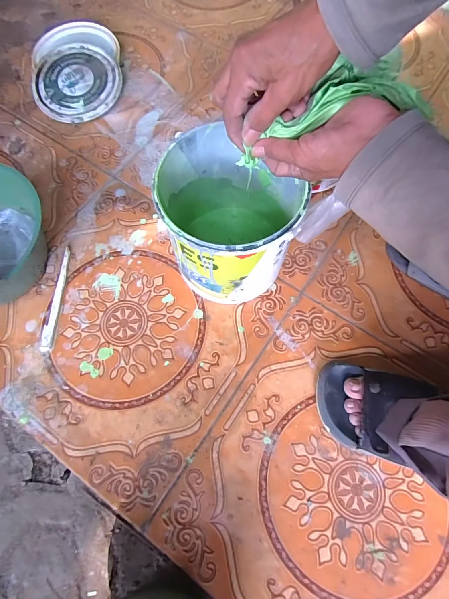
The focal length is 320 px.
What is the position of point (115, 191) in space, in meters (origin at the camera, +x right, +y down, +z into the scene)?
(-0.200, -0.199, 0.588)

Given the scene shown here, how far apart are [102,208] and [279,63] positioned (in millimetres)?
414

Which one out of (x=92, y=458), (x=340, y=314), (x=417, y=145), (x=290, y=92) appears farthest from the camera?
(x=340, y=314)

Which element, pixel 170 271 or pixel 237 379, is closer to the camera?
pixel 237 379

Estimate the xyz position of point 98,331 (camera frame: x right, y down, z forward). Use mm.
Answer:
(-196, 50, 500)

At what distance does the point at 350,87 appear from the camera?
0.946 feet

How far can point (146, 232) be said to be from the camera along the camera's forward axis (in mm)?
558

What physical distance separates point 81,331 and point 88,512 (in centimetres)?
25.3

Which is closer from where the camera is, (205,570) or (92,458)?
(205,570)

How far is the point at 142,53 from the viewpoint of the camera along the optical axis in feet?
2.357

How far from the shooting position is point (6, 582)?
421 mm

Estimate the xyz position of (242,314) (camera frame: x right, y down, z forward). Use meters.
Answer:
(0.028, 0.024, 0.504)

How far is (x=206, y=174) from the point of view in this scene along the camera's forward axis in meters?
0.471

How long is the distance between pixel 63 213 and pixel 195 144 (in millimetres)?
302

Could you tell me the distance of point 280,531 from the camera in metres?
0.407

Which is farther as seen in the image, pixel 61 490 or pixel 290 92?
pixel 61 490

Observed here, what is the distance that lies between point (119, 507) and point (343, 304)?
1.410ft

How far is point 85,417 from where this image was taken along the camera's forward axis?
456 millimetres

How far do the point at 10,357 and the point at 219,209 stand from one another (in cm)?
40.8

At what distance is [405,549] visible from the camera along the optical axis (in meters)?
0.399

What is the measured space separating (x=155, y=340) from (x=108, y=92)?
0.513 meters

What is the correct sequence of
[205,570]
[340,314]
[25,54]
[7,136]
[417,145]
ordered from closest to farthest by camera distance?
[417,145] → [205,570] → [340,314] → [7,136] → [25,54]

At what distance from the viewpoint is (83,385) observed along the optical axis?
1.547 feet
